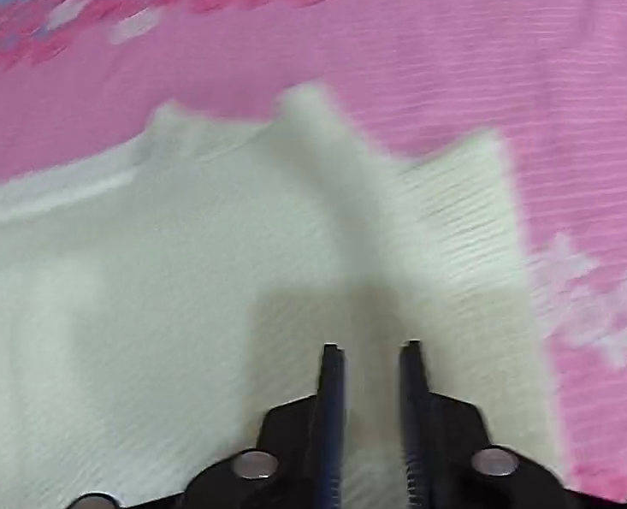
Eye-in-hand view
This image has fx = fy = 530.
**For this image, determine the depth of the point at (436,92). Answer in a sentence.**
The distance between the lens and the point at (436,92) is 237 mm.

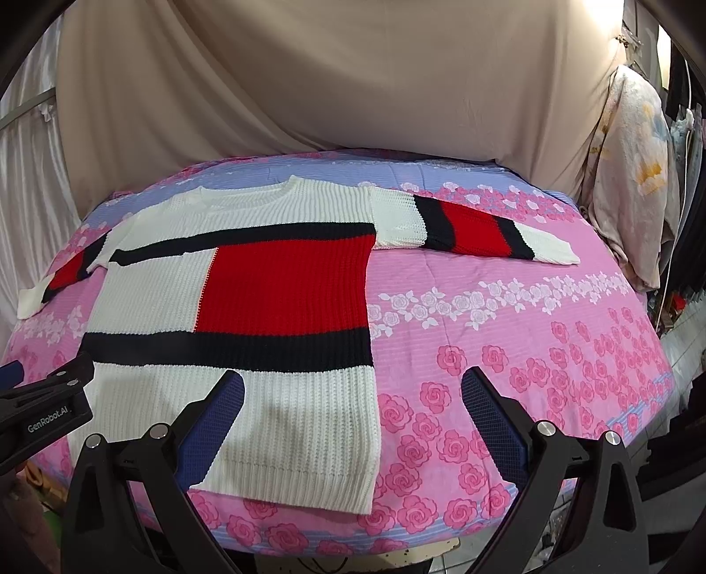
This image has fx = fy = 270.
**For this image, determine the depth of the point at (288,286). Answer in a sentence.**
The distance between the lens and the point at (288,286) is 342 mm.

